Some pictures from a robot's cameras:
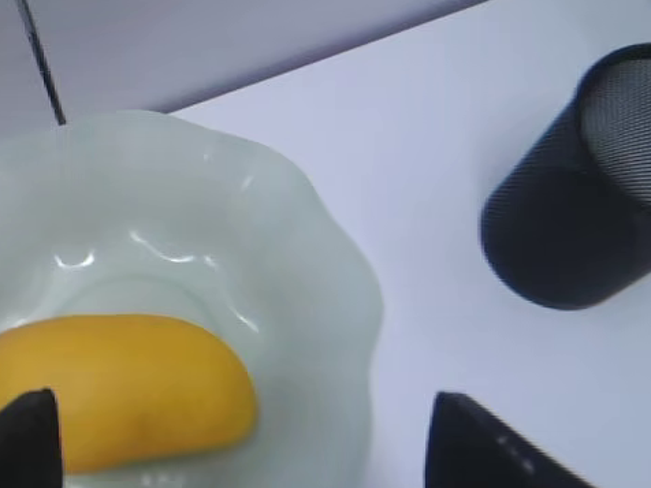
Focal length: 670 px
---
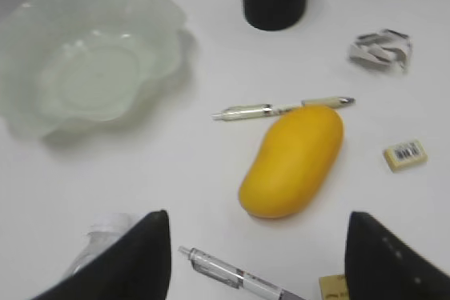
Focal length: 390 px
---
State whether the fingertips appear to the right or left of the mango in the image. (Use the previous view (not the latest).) Right
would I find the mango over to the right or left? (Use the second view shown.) Right
